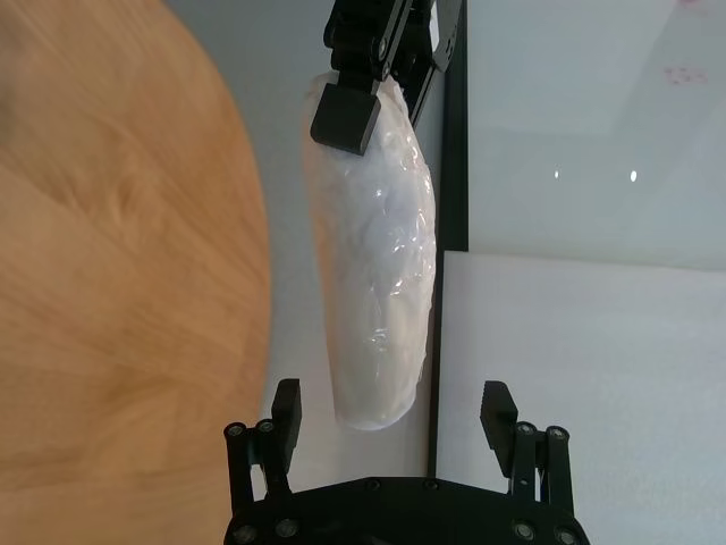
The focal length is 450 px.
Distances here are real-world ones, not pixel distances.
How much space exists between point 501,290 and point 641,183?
401 mm

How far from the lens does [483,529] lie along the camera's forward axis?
103 millimetres

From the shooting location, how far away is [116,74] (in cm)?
29.1

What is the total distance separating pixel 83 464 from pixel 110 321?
9.3 centimetres

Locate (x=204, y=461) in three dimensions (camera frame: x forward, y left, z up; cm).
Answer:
(47.1, 16.8, -19.7)

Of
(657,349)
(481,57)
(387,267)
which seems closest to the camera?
(387,267)

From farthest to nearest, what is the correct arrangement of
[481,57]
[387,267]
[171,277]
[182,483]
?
[481,57]
[182,483]
[171,277]
[387,267]

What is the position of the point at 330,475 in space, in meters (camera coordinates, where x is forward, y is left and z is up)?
(0.599, 0.043, -0.269)

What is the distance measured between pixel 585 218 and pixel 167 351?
74.6 cm

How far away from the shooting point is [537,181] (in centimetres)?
87.8

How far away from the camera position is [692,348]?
0.662 m

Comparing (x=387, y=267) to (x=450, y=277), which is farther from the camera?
(x=450, y=277)

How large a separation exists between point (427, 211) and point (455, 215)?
700mm

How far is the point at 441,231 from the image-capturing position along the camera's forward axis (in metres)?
0.813

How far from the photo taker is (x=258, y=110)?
0.994 metres

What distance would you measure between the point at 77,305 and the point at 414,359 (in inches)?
8.85

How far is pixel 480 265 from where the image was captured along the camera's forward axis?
75.4cm

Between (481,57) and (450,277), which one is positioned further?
(481,57)

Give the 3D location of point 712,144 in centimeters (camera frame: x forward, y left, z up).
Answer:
(91.7, -72.5, 27.0)

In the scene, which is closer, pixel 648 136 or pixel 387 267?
pixel 387 267

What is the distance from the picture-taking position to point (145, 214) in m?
0.336

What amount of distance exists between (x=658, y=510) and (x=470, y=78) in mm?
937

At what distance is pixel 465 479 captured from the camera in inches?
22.44
